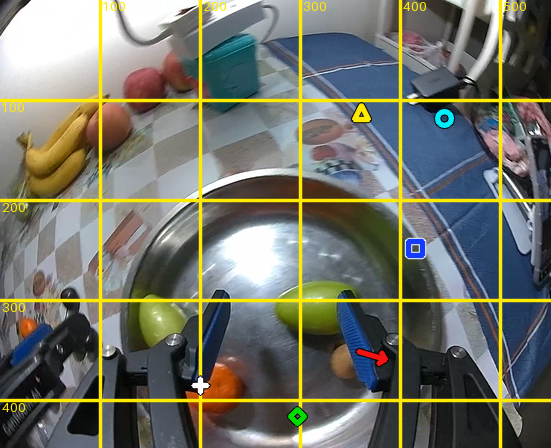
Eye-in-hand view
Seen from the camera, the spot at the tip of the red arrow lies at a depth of 6.4 centimetres.
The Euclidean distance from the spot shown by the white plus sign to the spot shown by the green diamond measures 11.9 centimetres.
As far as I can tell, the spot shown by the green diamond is 12.9 centimetres from the camera.
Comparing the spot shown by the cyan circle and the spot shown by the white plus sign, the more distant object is the spot shown by the cyan circle.
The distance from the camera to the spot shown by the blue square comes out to 14.0 centimetres.
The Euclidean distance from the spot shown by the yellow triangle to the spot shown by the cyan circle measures 13.4 centimetres.
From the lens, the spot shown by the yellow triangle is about 24.3 centimetres away.
